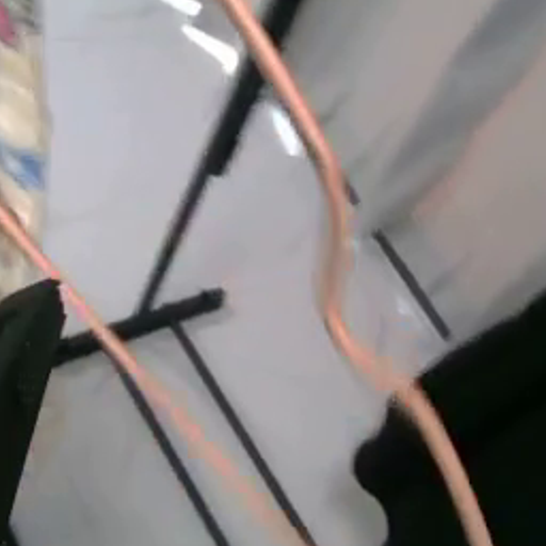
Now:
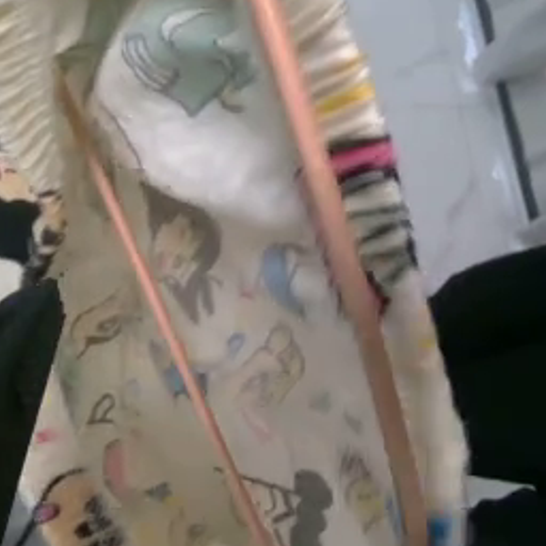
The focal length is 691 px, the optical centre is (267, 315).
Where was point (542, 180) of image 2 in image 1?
[443, 303]
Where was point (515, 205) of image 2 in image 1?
[427, 331]
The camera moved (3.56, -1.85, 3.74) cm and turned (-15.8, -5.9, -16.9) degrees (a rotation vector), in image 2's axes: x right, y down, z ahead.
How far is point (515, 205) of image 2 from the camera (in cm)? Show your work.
In image 1: (427, 331)
Lens distortion: small
With the camera's turn undone = (427, 331) rotated by (15.8, 5.9, 16.9) degrees = (525, 197)
Shift in x = 525 − 515 = 10 px
Pixels from centre = 525 − 267 = 258 px
Depth = (focal length × move right − pixels from centre × move ahead) ÷ shift = (691 × 3.56 − 258 × 3.74) ÷ 10 = (2459.96 − 964.92) ÷ 10 = 1495.04 ÷ 10 = 149.5 cm
